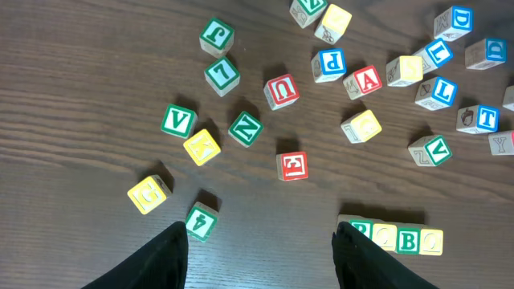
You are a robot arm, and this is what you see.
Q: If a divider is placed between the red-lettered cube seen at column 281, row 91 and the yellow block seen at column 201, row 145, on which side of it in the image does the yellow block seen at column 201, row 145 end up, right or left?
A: left
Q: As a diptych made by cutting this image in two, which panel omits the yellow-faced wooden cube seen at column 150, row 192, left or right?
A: right
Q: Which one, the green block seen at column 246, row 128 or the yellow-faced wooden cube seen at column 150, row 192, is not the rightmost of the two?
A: the yellow-faced wooden cube
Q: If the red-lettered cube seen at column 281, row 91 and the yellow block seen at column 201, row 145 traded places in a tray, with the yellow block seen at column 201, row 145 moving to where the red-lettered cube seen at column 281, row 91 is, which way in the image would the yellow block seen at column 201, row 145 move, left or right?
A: right
